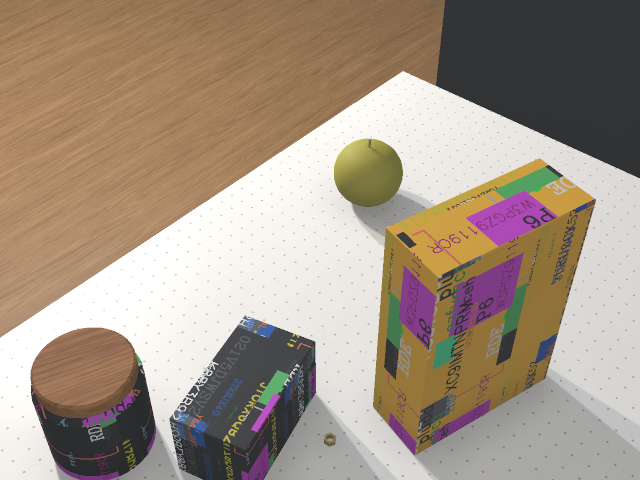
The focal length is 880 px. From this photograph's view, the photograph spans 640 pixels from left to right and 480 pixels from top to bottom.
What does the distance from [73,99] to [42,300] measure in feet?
2.374

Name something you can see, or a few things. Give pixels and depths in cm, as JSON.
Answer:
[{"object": "jar", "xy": [93, 403], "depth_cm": 65.6}]

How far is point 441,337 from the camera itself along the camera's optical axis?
645 millimetres

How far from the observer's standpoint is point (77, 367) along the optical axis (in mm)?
681

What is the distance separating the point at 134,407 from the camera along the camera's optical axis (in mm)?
686

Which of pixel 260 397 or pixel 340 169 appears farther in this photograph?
pixel 340 169

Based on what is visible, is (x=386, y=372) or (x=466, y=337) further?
(x=386, y=372)

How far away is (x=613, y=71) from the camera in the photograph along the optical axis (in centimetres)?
108.3

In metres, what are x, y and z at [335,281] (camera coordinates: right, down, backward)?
(0.016, 0.042, -0.891)

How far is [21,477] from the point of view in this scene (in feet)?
2.378

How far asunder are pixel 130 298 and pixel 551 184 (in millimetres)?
432

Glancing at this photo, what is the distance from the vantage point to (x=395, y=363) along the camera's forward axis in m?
0.703

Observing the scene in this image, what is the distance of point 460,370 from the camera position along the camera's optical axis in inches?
27.32

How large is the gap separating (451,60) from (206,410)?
29.11 inches

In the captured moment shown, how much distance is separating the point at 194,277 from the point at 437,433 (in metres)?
0.302

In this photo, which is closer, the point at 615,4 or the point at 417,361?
the point at 417,361

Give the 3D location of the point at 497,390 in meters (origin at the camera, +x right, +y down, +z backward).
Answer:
(0.153, 0.130, -0.756)

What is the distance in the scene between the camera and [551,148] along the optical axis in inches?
41.53
